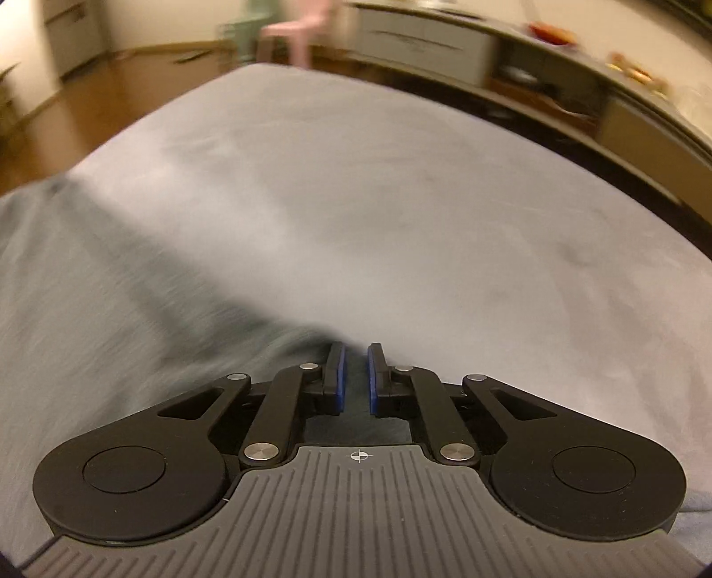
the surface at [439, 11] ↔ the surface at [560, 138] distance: 76.1 centimetres
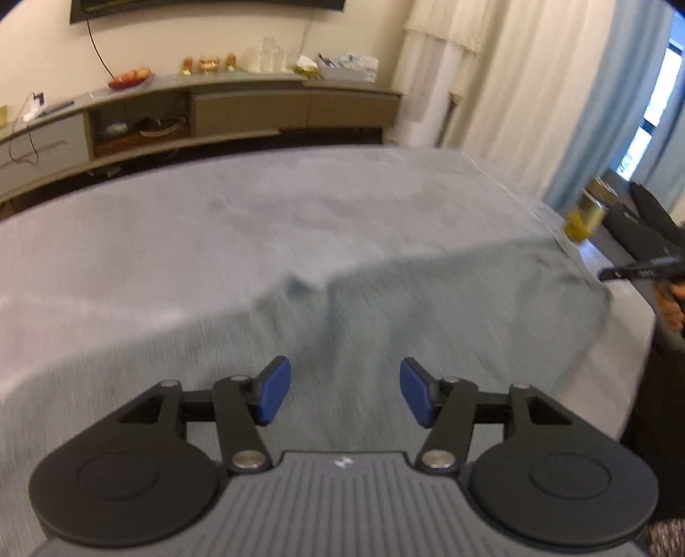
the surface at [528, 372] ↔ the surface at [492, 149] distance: 184.4 centimetres
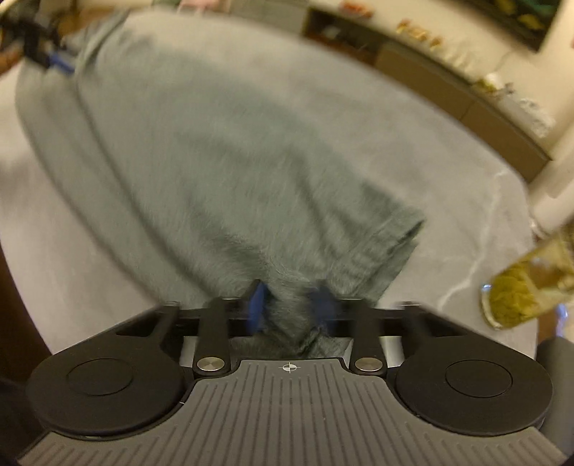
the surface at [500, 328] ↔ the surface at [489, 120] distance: 134.6 centimetres
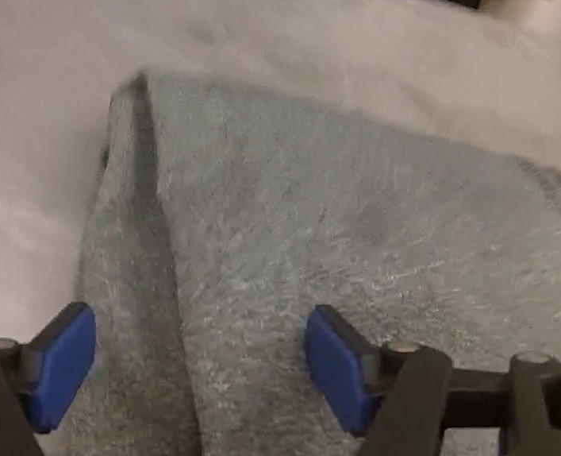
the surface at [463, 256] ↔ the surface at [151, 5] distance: 24.7 centimetres
